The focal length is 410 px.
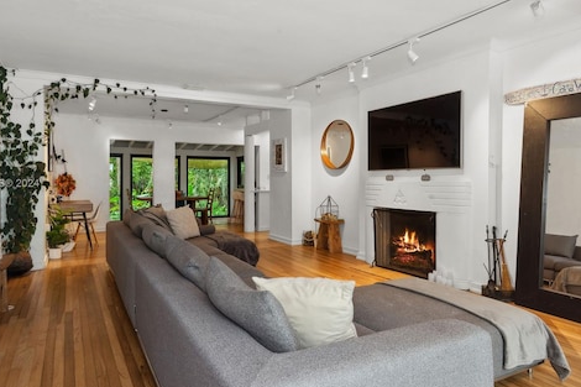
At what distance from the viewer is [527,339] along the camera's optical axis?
234 cm

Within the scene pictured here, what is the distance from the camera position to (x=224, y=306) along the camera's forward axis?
5.39 feet

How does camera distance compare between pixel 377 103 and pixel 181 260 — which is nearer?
pixel 181 260

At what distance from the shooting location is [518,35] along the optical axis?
388 centimetres

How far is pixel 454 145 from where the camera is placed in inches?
179

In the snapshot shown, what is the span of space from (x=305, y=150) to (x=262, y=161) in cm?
238

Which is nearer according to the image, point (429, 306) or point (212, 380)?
point (212, 380)

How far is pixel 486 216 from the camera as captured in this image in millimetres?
4287

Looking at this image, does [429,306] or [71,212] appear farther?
[71,212]

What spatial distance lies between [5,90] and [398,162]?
189 inches

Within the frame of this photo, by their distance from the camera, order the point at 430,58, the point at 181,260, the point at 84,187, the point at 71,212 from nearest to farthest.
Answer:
the point at 181,260, the point at 430,58, the point at 71,212, the point at 84,187

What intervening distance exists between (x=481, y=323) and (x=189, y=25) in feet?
10.4

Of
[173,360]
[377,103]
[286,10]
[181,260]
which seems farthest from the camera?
[377,103]

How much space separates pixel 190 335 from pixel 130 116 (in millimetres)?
8292

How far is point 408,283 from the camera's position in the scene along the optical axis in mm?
2935

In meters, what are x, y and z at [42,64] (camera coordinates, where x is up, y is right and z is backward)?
(1.52, -2.92, -4.75)

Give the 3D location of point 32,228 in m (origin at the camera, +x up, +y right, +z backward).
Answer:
(-0.42, -3.15, -4.95)

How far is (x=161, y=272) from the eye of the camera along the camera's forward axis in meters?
2.45

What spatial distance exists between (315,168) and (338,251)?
1.56m

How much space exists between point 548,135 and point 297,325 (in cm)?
329

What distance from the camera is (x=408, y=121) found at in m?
5.07

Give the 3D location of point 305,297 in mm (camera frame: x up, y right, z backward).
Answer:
(-426, 62, -1713)

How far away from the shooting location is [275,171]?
25.3 feet
